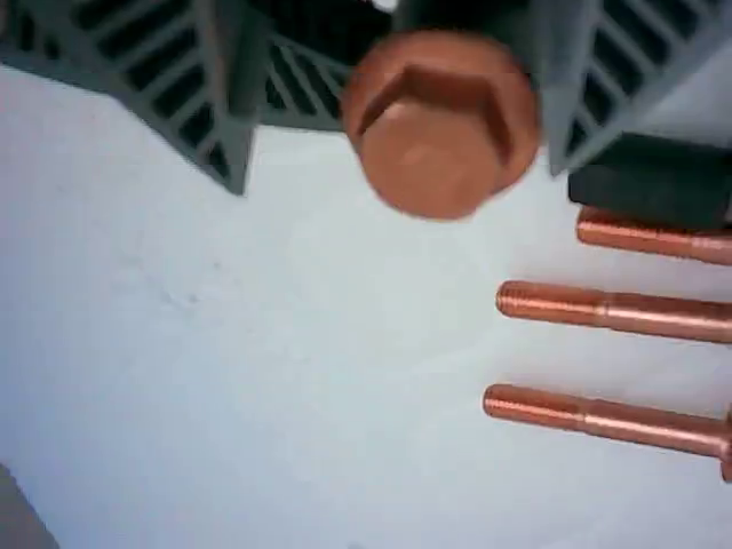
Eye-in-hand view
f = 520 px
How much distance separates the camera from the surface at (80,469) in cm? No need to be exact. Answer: 21
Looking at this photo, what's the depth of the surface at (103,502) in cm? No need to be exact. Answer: 21
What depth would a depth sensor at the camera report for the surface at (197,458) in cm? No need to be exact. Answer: 22
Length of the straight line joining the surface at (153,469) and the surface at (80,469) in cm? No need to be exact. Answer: 3
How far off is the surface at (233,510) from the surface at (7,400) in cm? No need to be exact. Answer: 11
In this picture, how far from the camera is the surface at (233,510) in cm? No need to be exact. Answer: 22
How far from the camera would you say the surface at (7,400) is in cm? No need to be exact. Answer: 22
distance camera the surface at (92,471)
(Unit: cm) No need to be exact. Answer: 21
